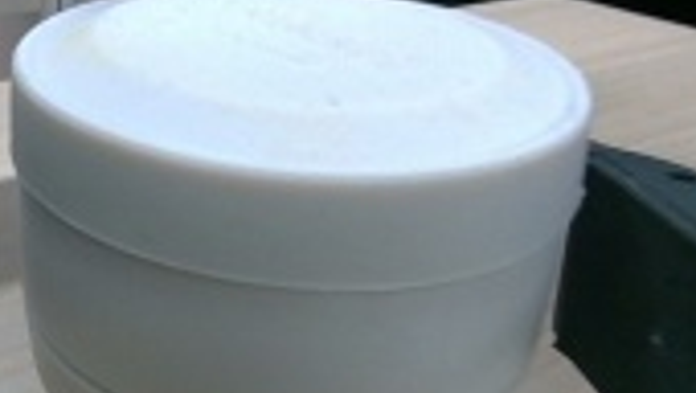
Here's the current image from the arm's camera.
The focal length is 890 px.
I need the actual distance from the spot at [2, 386] to the spot at [2, 194], not the on-screen one.
Options: 65 mm | 44 mm | 95 mm
Answer: 95 mm
Between the spot at [2, 386] and the spot at [587, 30], which is nearer the lens?
Options: the spot at [587, 30] | the spot at [2, 386]
Answer: the spot at [2, 386]
Which one is less deep in the scene, the spot at [2, 194] or the spot at [18, 329]?
Options: the spot at [2, 194] | the spot at [18, 329]
Answer: the spot at [18, 329]
Where along the depth axis is the spot at [612, 18], counting from the camera?
Options: 71 mm | 282 mm | 562 mm | 141 mm
Answer: 562 mm
how far is it the spot at [18, 329] to the spot at [612, 18]
Options: 267 mm | 445 mm | 1232 mm | 740 mm
Answer: 445 mm
